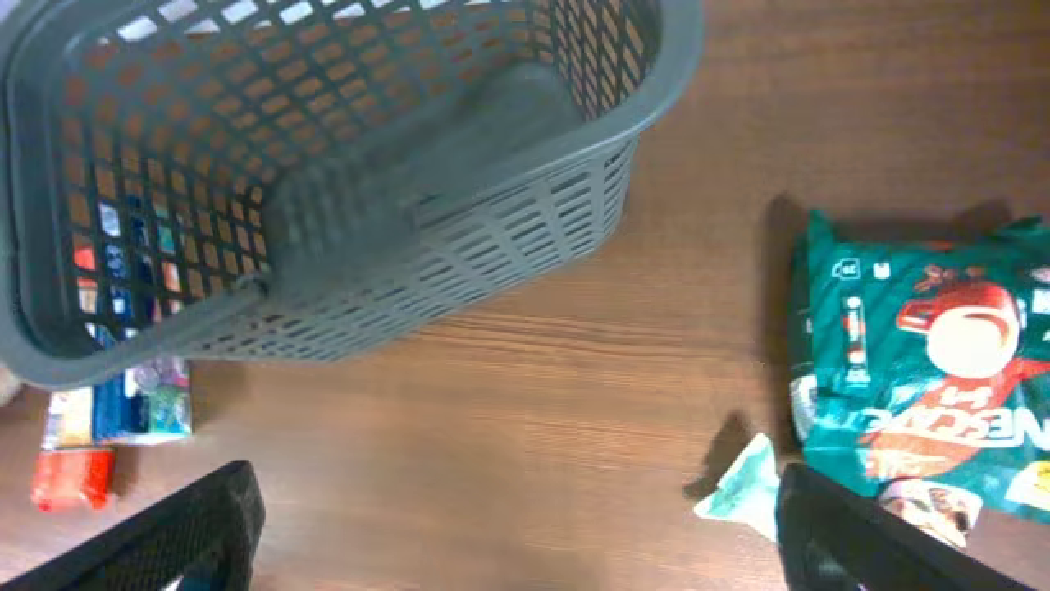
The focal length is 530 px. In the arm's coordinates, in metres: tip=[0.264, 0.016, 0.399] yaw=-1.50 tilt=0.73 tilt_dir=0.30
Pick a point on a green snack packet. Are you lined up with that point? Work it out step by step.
Green snack packet: at (919, 355)
Going straight down, the gripper lands at: (609, 454)
Error right in the picture ≈ 0.229 m
Error up in the picture ≈ 0.072 m
Picture right, in the arm's axes = (cos(yaw), sin(yaw)) = (cos(-1.50), sin(-1.50)) = (0.071, -0.997)
Picture up, in the arm's axes = (-sin(yaw), cos(yaw)) = (0.997, 0.071)
Move = error right * picture right + error up * picture up = 0.229 * (0.071, -0.997) + 0.072 * (0.997, 0.071) = (0.088, -0.223) m
Goal = tip + move = (0.264, 0.016) + (0.088, -0.223) = (0.352, -0.207) m
Distance to move = sqrt(0.088^2 + (-0.223)^2) = 0.240 m
Lined up (within 0.02 m)? 0.240 >= 0.02, so no
